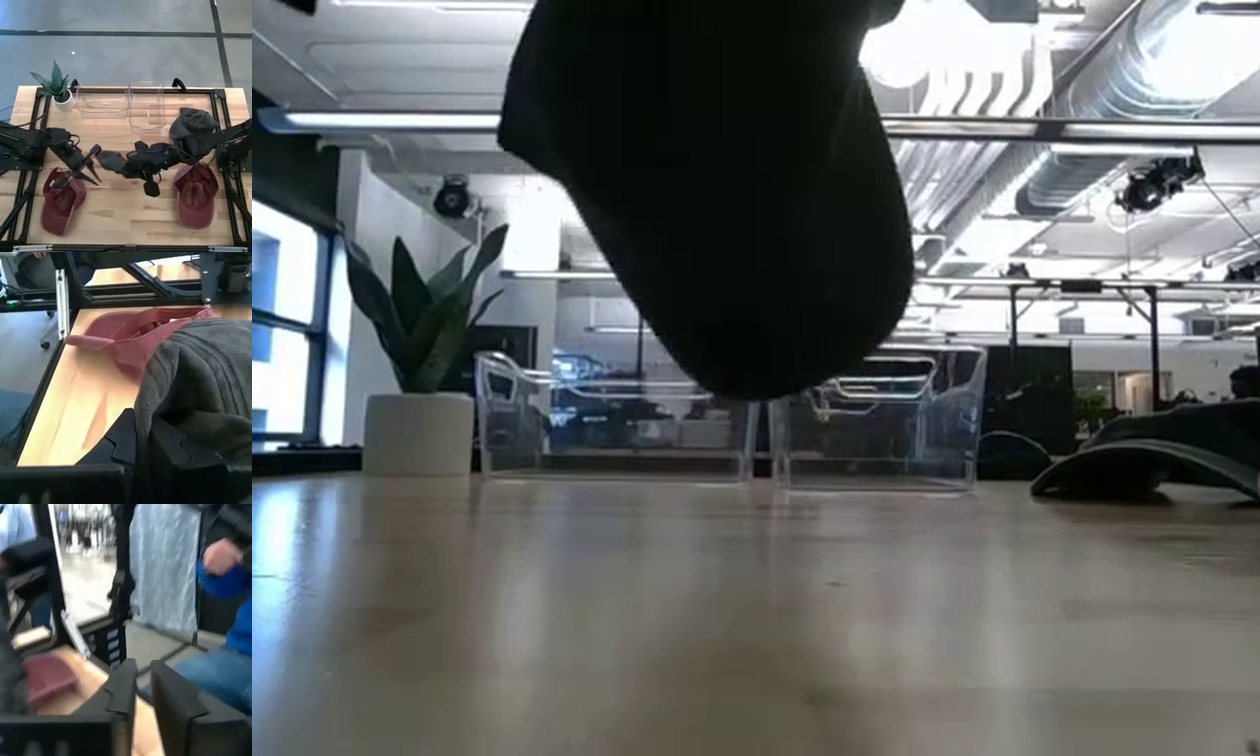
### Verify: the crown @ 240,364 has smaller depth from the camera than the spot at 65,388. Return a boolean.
true

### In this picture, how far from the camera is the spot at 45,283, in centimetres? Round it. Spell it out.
one hundred twenty-nine centimetres

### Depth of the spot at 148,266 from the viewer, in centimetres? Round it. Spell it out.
sixty-four centimetres

